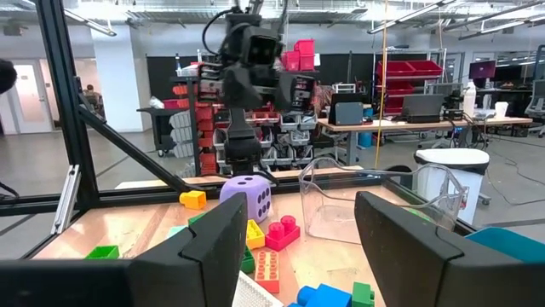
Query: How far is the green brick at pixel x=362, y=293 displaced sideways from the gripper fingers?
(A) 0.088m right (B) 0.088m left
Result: (A)
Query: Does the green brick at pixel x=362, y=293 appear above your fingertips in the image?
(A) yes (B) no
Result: (B)
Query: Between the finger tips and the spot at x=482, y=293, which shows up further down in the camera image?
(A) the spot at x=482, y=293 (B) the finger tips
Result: (A)
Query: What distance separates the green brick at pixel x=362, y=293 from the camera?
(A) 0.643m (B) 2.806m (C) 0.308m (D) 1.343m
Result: (C)
